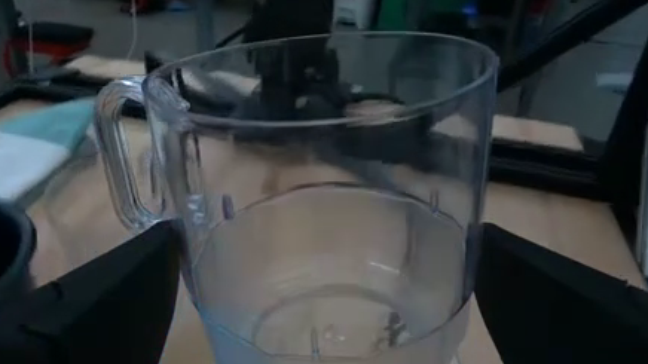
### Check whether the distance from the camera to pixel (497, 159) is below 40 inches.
yes

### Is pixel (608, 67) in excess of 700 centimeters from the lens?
no

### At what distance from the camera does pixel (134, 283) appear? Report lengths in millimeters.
about 78 millimeters

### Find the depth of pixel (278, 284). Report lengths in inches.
about 3.2 inches

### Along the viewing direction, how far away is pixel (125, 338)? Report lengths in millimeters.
about 76 millimeters

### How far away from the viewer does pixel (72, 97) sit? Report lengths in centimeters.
about 62.3 centimeters

